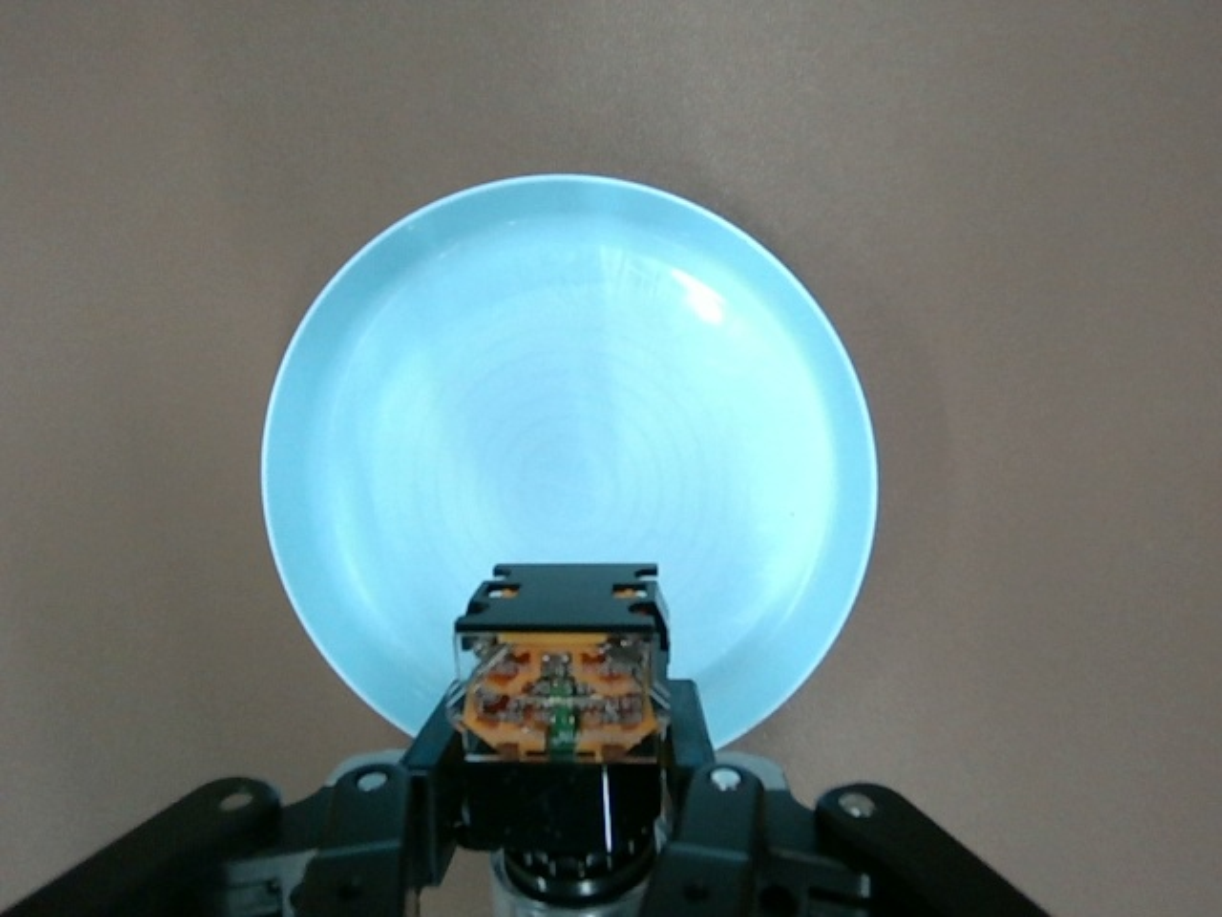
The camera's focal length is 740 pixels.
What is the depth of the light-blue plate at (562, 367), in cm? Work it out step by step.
Physical size ≈ 18.4 cm
Edge pixels: (265, 445), (875, 468)
Size in pixels = √((875 − 265)² + (468 − 445)²) = 610 px
Distance from the camera = focal length × physical size ÷ size in pixels = 740 × 18.4 ÷ 610 = 22.3 cm
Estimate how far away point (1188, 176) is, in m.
0.218
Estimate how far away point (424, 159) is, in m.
0.228
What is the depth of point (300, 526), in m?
0.236
